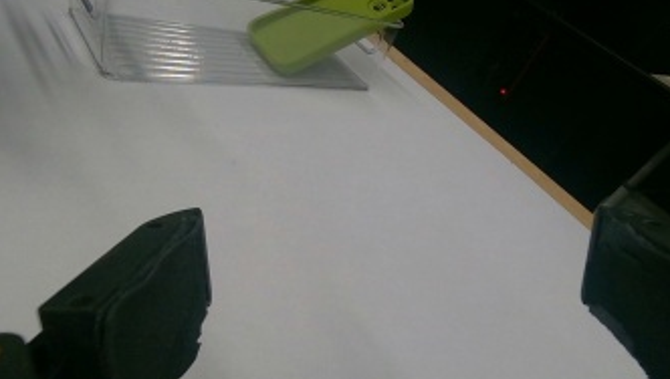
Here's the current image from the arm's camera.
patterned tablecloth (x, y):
Not in this picture
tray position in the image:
(192, 53)
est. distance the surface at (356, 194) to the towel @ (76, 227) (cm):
Not in view
